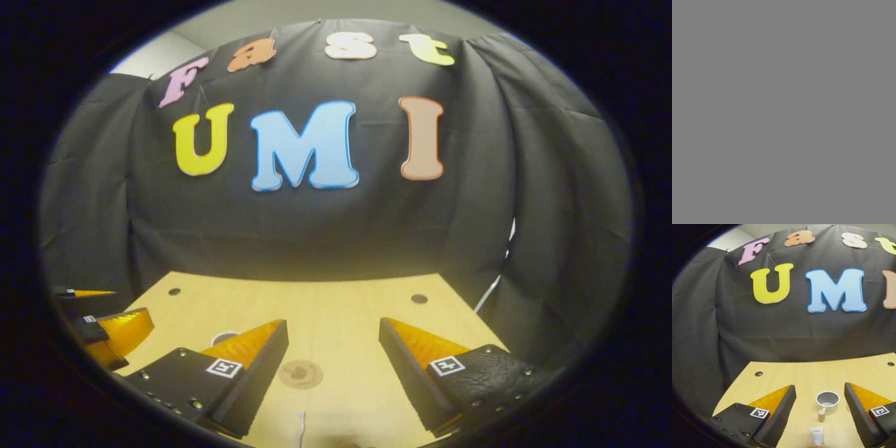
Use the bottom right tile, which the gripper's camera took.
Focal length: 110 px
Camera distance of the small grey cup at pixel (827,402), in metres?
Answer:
0.322 metres.
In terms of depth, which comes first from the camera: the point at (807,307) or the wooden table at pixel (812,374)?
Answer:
The wooden table at pixel (812,374).
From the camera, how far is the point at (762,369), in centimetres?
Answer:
70.4 centimetres.
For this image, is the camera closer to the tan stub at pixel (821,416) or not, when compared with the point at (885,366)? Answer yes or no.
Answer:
Yes.
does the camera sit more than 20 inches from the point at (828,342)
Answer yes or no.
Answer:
Yes.
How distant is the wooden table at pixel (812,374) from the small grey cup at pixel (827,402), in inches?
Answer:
10.1 inches.
